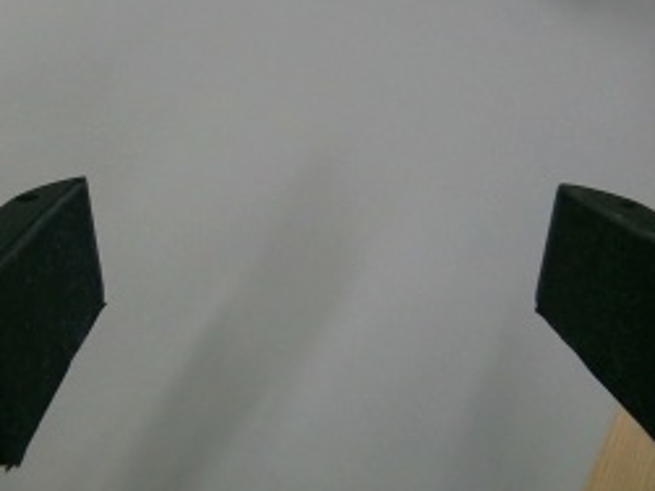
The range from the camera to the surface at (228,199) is 17.0 cm.
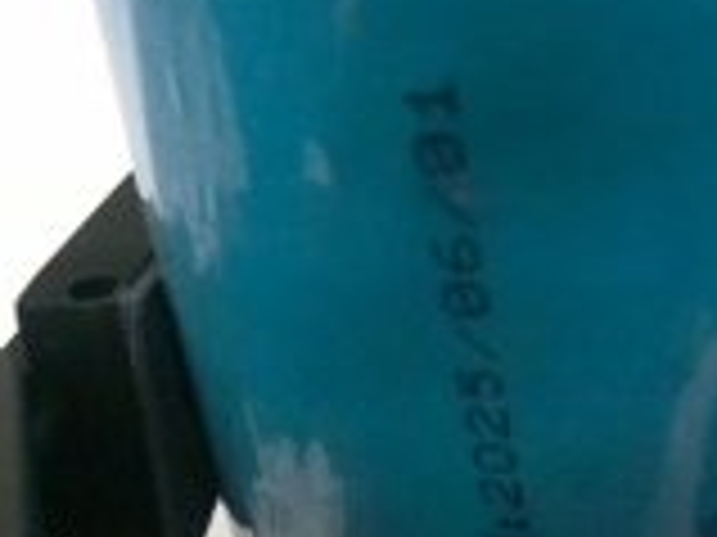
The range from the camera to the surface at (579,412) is 5.9 cm.
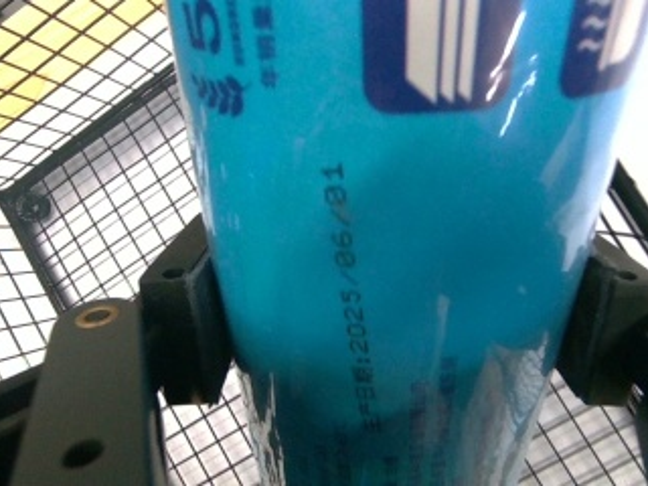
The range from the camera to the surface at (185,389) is 8.4 cm.
